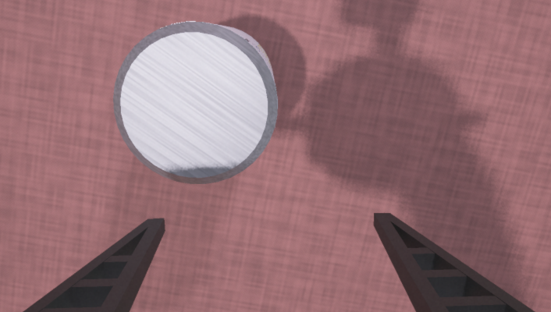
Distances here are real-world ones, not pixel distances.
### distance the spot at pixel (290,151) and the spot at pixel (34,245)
Best guess: 184 millimeters.

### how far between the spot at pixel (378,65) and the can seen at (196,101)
Straight line: 158 millimeters.

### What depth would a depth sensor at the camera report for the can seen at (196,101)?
Its depth is about 197 millimeters.

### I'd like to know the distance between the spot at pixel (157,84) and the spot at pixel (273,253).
That's roughly 183 millimeters.

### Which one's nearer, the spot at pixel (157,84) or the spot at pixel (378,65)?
The spot at pixel (157,84) is nearer.

